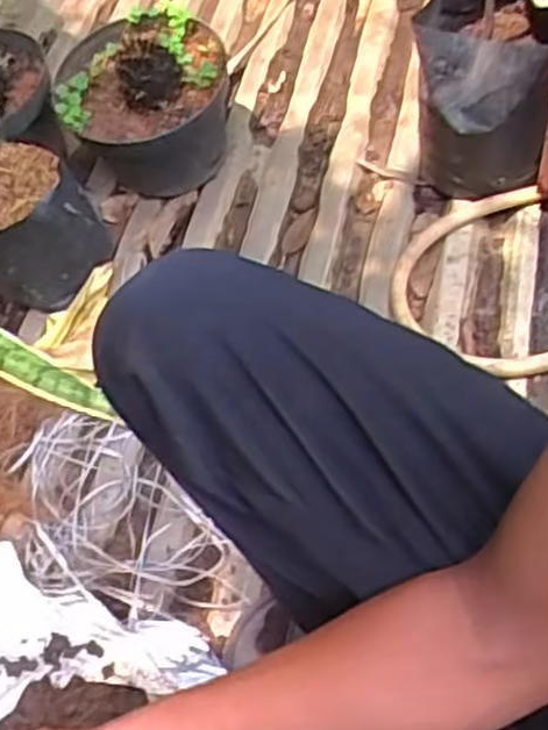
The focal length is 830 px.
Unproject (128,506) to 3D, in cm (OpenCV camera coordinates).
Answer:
(-15.1, 14.6, 88.0)

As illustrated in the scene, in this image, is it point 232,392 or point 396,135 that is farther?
point 396,135

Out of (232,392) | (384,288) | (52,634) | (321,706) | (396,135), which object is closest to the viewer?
(232,392)

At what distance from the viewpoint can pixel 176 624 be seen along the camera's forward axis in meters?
0.818

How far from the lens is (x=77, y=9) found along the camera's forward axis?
4.355ft

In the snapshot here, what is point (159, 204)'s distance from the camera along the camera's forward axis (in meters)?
1.070

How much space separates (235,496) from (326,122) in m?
0.769

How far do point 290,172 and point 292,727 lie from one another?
74.9 centimetres

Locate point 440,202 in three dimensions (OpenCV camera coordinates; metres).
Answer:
(0.207, -0.202, 1.020)

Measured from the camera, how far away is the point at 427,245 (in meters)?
0.978

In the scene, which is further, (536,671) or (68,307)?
(68,307)

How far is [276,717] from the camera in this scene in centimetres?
50.0

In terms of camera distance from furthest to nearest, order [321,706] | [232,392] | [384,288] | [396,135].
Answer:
[396,135], [384,288], [321,706], [232,392]

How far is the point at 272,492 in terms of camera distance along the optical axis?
1.558 feet

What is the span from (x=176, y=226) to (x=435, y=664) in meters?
0.710

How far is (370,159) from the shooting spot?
108.5cm

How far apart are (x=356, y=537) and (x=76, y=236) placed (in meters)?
0.604

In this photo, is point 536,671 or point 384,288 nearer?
point 536,671

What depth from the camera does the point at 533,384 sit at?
2.915 feet

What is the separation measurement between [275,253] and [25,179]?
30.6cm

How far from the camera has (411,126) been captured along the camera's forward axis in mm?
1067

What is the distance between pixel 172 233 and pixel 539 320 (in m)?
0.460

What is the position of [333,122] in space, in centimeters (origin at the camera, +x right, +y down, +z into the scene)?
(8.1, -33.3, 112.3)
